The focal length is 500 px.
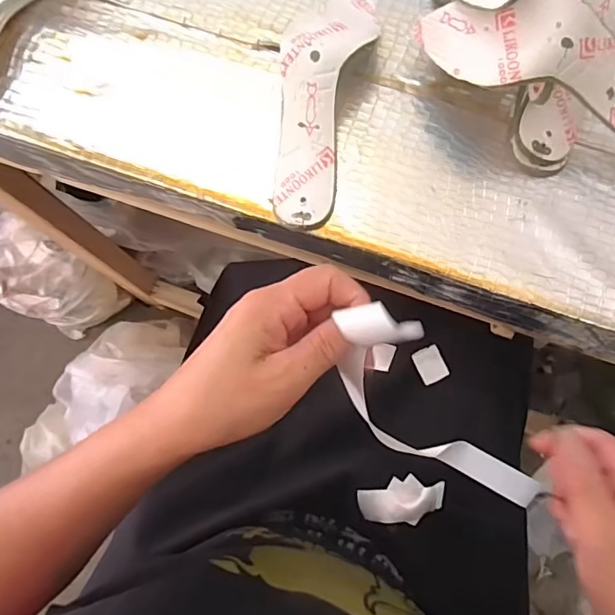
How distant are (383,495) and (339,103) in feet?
1.080

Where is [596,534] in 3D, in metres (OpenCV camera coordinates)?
(0.167, 0.129, 0.283)

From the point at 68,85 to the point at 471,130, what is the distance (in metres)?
0.336

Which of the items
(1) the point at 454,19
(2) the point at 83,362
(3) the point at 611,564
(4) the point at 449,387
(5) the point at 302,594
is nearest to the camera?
(3) the point at 611,564

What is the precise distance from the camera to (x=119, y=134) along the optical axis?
414mm

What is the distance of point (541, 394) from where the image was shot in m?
1.081

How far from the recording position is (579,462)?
0.962 ft

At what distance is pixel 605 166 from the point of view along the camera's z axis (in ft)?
1.243

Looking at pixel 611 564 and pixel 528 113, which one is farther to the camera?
pixel 528 113

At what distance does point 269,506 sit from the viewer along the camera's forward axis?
43.9 cm

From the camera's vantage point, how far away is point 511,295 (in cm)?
36.3

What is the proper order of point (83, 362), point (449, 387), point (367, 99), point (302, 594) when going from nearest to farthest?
point (302, 594) → point (367, 99) → point (449, 387) → point (83, 362)

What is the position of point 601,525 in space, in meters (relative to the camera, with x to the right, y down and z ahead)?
(0.169, 0.124, 0.282)

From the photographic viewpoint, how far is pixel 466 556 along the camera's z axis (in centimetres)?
43.5

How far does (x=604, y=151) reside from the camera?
0.382 meters

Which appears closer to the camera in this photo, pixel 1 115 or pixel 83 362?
pixel 1 115

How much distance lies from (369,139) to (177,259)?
0.692m

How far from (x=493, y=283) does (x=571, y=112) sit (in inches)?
5.93

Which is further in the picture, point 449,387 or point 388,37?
point 449,387

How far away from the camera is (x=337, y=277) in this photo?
285 mm

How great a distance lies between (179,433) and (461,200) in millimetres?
266

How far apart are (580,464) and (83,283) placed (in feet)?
3.028

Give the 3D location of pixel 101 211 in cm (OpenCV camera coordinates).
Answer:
(-33.9, -16.3, 86.4)
